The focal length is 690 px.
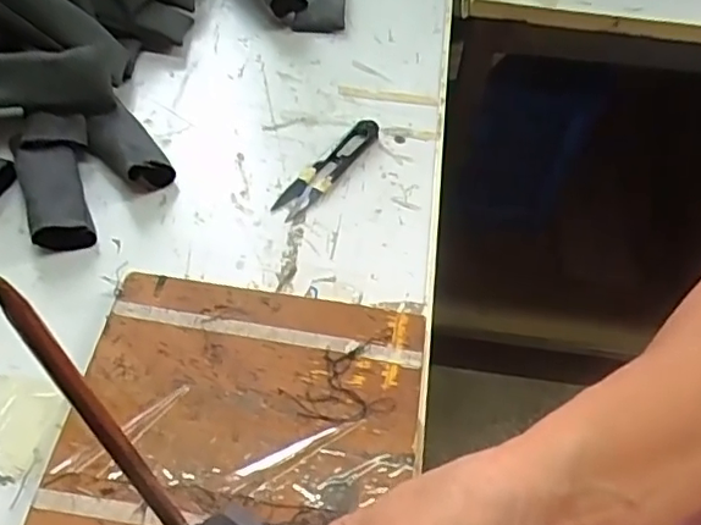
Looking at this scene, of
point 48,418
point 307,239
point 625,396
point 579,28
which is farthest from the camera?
point 579,28

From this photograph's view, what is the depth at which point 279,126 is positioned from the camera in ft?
1.655

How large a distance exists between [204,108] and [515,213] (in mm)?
733

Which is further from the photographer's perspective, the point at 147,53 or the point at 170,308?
the point at 147,53

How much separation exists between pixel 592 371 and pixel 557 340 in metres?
0.118

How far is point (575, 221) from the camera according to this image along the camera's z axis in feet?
3.648

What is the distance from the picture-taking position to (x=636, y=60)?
25.61 inches

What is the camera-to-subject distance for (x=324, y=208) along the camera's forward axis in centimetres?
45.7

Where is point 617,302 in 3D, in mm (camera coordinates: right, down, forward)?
(471, 70, 1223)

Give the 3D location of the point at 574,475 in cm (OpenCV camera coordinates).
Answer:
(7.1, 6.8, 22.1)

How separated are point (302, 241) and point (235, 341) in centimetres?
8.9

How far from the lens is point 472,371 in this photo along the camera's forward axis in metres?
1.222

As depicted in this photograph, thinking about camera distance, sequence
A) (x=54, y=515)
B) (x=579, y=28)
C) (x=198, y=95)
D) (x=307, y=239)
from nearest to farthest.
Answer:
(x=54, y=515)
(x=307, y=239)
(x=198, y=95)
(x=579, y=28)

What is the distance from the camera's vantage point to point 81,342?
1.289 feet

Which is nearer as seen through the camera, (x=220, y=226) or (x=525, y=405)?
(x=220, y=226)

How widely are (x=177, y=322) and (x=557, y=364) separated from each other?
2.943ft

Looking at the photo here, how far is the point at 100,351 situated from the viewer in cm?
37.8

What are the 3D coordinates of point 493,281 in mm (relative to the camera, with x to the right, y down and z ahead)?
(267, 35, 1287)

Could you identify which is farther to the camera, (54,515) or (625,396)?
(54,515)

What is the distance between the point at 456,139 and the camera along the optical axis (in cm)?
103.8

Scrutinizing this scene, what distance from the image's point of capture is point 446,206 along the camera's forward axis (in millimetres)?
1188

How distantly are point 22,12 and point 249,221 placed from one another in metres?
0.211

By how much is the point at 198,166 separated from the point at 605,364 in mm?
858
